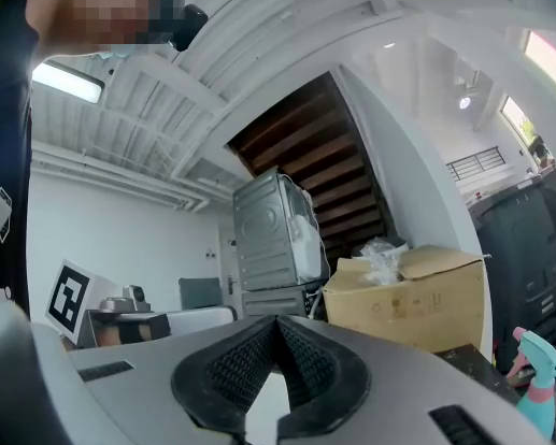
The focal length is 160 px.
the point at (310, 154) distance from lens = 1.79 m
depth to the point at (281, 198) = 1.07 m
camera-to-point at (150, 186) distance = 1.83 m
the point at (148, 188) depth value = 1.85 m
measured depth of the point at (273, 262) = 1.00 m
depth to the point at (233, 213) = 1.31 m
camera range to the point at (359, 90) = 1.02 m
